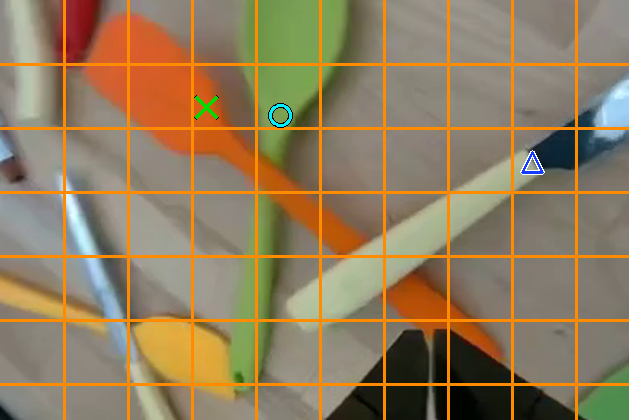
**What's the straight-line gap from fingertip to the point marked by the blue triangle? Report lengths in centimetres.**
approximately 8.7cm

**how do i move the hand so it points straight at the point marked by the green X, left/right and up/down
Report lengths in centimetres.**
7.5cm left, then 4.1cm up

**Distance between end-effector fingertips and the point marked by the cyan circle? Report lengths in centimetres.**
approximately 12.6cm

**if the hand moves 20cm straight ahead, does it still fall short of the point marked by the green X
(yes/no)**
no

